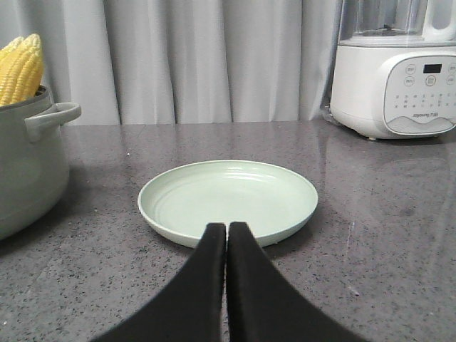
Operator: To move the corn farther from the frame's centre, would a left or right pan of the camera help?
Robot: Right
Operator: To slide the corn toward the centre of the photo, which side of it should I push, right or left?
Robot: Left
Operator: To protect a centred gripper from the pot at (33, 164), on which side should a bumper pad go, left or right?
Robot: Left
